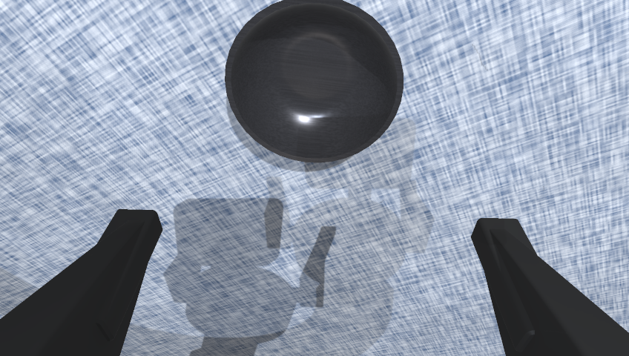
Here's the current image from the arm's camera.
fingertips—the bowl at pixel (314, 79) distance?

13.5 cm

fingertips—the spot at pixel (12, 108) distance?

24.2 cm

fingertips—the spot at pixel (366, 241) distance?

21.0 cm

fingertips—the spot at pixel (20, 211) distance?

30.4 cm

